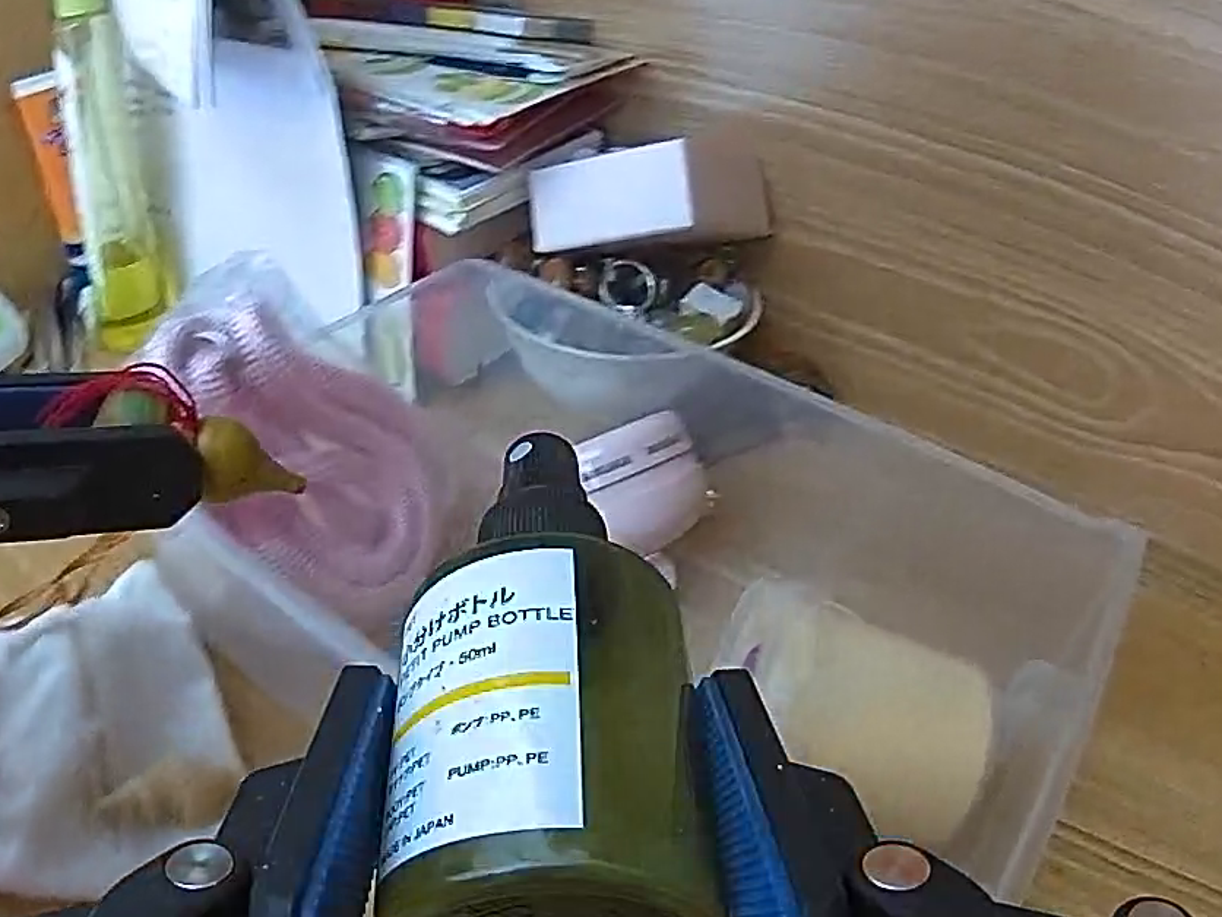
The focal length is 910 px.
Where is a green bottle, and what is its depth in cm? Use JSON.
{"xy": [548, 844], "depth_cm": 8.5}
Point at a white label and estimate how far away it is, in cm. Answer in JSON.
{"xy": [483, 745], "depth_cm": 9.5}
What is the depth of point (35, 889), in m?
0.181
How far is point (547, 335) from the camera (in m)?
0.336
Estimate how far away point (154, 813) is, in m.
0.205
